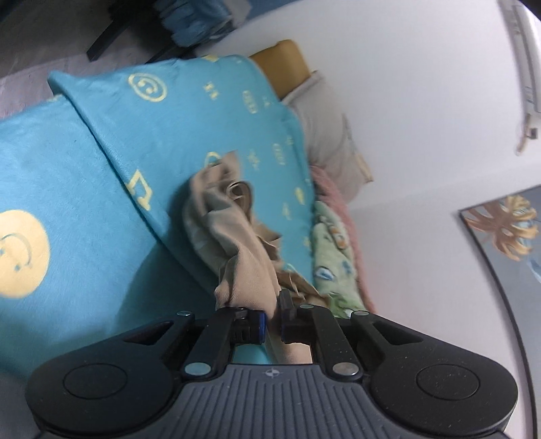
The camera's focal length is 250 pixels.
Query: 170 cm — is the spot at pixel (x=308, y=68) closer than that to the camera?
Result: Yes
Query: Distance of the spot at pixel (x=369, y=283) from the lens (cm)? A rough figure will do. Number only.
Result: 114
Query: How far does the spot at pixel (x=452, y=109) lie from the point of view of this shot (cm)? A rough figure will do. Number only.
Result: 103
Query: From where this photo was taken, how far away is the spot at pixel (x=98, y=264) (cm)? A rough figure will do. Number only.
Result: 20
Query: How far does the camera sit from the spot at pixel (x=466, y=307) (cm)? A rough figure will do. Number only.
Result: 78
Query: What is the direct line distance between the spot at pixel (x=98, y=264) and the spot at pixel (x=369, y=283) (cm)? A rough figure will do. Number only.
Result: 115
